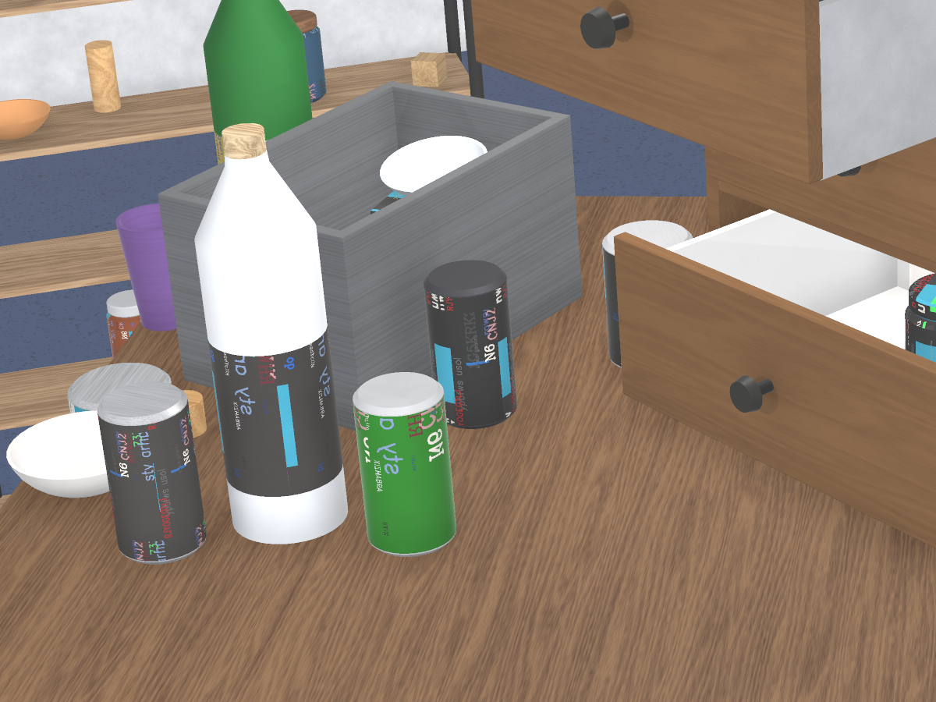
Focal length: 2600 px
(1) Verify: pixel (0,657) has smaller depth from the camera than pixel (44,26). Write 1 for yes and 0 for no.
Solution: 1
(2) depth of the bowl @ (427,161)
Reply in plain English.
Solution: Close to 2.26 meters.
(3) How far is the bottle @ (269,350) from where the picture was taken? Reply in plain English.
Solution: It's roughly 1.86 meters from the lens.
